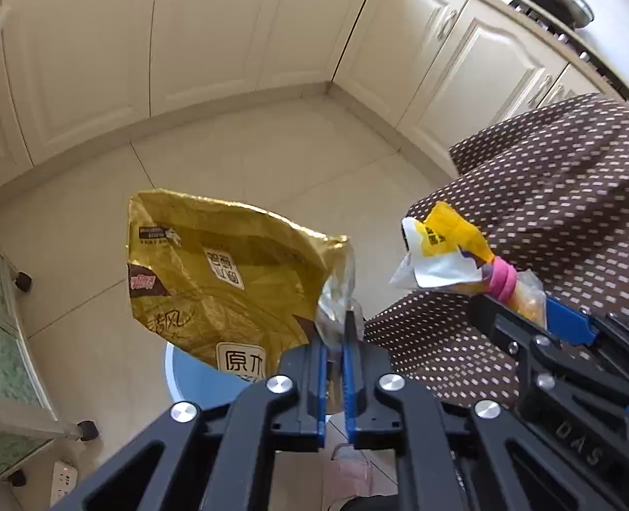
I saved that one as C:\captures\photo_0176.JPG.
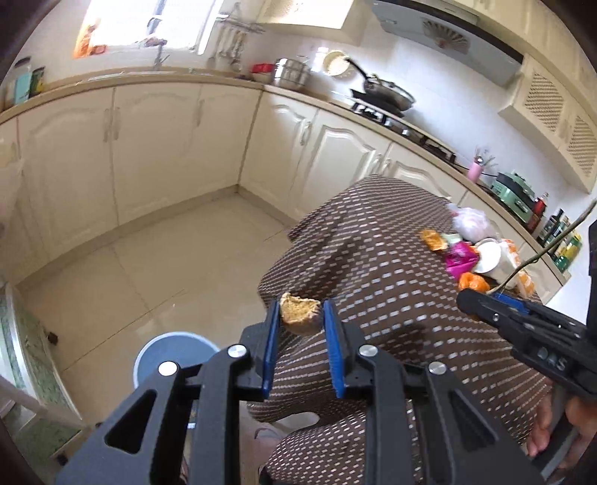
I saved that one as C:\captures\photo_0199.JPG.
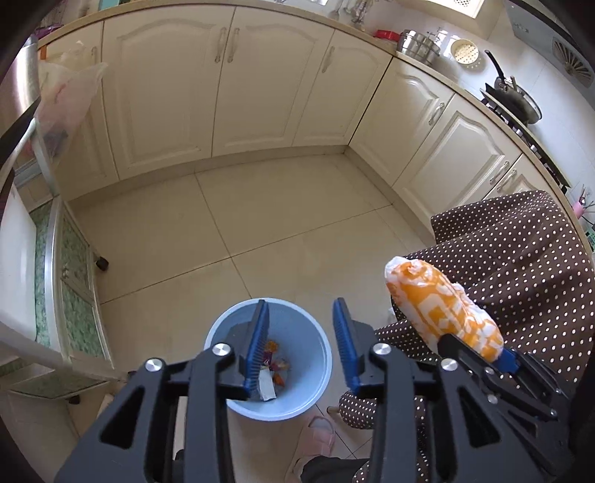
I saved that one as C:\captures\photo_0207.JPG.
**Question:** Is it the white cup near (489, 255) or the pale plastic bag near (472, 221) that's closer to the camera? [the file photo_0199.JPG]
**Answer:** the white cup

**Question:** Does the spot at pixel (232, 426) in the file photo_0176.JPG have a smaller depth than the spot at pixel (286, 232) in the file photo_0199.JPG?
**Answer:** yep

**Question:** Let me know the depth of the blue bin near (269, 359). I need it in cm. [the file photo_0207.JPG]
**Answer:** ~56.6 cm

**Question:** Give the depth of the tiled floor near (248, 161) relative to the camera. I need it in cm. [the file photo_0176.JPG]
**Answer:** ~94.2 cm

